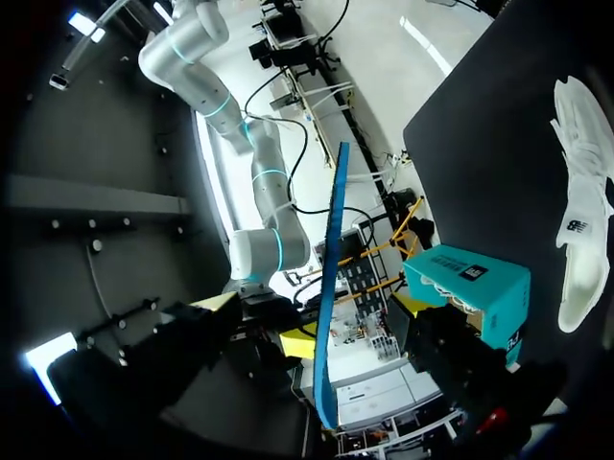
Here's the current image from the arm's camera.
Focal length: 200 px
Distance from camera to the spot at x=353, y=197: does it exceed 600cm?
No
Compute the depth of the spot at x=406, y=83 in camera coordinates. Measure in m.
1.299
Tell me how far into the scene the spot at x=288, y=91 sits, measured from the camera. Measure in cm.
306.9
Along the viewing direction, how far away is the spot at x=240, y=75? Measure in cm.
307.3
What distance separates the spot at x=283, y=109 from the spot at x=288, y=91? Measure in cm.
42.4
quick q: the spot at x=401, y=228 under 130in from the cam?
Yes
